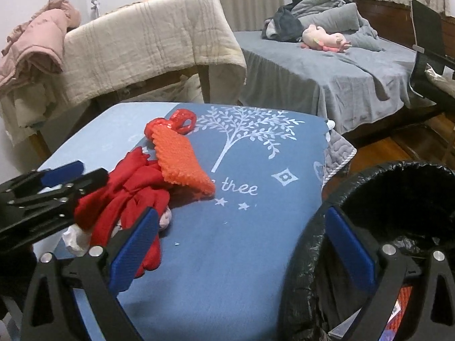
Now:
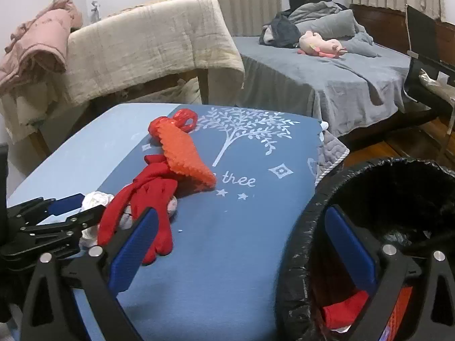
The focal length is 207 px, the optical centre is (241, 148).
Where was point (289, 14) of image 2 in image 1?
[291, 8]
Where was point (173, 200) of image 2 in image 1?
[167, 212]
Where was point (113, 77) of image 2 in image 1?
[111, 76]
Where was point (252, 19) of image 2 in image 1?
[254, 15]
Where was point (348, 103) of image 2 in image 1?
[354, 99]
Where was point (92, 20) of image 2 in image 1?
[91, 19]
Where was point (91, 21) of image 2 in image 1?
[89, 20]
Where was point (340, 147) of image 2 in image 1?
[347, 147]
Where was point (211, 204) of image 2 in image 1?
[210, 214]
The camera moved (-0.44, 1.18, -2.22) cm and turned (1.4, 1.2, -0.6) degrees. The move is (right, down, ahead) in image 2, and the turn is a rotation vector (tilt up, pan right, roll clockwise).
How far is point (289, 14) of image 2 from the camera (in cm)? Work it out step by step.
Match in image 1: (291, 8)
Lens distortion: too large to triangulate
Depth ≈ 157.0 cm
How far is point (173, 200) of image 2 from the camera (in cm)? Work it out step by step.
Match in image 1: (167, 212)
Lens distortion: too large to triangulate
Depth ≈ 21.6 cm
